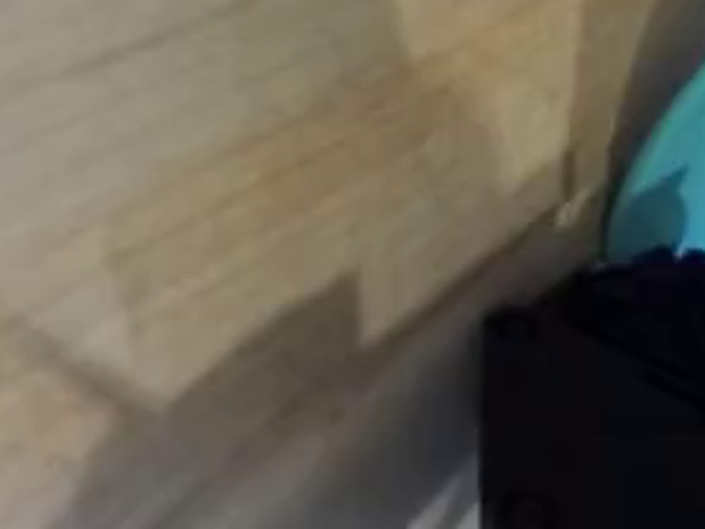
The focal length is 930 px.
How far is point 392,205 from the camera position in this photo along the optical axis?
11.8 centimetres

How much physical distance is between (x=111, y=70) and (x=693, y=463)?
0.317ft

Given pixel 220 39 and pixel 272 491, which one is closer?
pixel 220 39

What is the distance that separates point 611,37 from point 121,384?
3.93 inches

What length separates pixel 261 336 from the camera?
108 mm

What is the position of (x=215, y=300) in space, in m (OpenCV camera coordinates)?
(-0.014, 0.004, 0.100)

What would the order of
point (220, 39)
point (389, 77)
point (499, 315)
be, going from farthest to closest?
1. point (499, 315)
2. point (389, 77)
3. point (220, 39)

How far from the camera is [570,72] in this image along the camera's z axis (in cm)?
14.4

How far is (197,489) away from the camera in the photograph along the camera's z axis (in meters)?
0.110

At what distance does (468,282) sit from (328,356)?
0.032 metres

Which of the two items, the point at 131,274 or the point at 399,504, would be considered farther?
the point at 399,504

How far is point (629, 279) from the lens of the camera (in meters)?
0.172

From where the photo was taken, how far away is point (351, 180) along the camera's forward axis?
0.359 feet

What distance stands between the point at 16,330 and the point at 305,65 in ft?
0.122

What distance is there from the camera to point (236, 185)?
3.74 inches

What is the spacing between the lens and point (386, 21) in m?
0.104

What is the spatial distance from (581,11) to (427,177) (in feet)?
0.133

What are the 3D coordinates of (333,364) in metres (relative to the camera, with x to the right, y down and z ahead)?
(-0.002, 0.013, 0.122)

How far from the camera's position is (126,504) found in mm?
102

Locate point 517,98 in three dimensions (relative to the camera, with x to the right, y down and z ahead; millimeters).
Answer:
(24, -24, 133)

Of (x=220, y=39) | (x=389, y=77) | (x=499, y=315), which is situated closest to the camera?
(x=220, y=39)

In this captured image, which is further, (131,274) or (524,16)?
(524,16)

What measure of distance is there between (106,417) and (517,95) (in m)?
0.073
